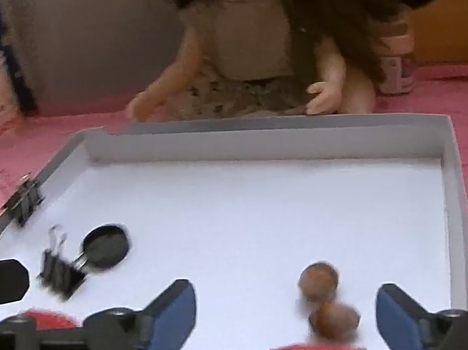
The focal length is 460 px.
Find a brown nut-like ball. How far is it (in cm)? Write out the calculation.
Position in the image: (317, 283)
Edges: (298, 282), (338, 282)
Span in pixels = 338 - 298 = 40 px
Actual span ~ 1.9 cm
Distance = focal length * actual span / span in pixels = 460 * 1.9 / 40 = 21.9 cm
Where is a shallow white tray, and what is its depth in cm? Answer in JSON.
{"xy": [229, 208], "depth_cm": 29.7}
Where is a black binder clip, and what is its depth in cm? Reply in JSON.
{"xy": [59, 275], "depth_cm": 25.4}
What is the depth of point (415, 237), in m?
0.249
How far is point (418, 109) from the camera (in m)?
0.364
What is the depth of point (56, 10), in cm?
44.1
